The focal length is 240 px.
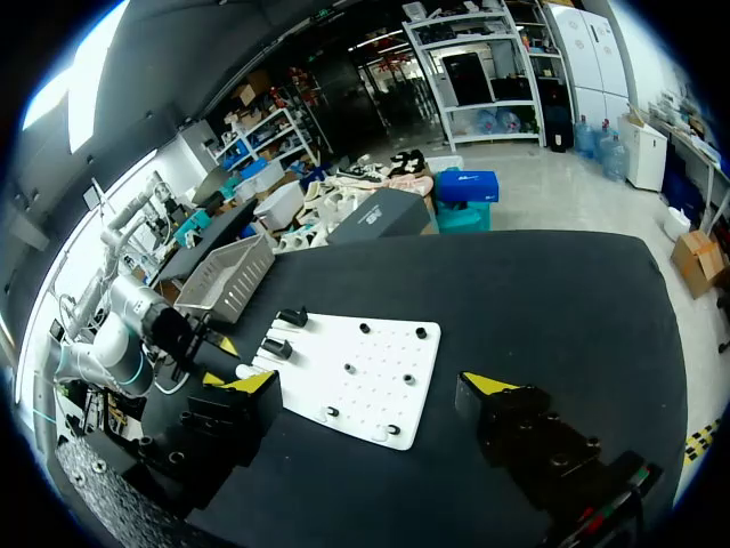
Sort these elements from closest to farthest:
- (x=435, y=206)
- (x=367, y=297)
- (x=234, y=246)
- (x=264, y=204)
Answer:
(x=367, y=297), (x=234, y=246), (x=435, y=206), (x=264, y=204)

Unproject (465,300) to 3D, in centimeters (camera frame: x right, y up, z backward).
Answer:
(12.8, -1.9, -30.4)

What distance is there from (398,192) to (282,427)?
0.813 m

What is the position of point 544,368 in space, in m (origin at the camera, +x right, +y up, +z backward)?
(0.191, -0.089, -0.202)

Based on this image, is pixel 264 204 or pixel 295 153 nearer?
pixel 264 204

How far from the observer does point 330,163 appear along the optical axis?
10.989 ft

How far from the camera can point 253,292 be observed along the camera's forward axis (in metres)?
0.549

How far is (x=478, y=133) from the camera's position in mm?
2304

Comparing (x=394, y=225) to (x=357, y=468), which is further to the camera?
(x=394, y=225)

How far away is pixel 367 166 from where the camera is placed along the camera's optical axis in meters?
1.248

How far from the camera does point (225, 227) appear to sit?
1.268m

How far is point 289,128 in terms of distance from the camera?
2.843 metres

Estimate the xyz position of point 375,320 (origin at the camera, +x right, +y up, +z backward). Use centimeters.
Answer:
(0.8, -4.7, -33.5)

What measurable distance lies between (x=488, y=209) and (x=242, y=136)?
4061 mm

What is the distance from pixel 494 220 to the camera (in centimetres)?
148.1

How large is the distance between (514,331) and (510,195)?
72.00 inches

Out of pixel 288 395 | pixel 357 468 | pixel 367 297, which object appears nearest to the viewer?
pixel 357 468

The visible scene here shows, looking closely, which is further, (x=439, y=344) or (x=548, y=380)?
(x=439, y=344)

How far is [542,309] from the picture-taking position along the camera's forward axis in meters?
0.245

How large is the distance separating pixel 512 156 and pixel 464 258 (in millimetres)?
2519

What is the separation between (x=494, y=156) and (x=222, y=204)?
3.714 meters

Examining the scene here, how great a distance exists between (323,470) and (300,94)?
3828 millimetres

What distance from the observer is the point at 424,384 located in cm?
24.8
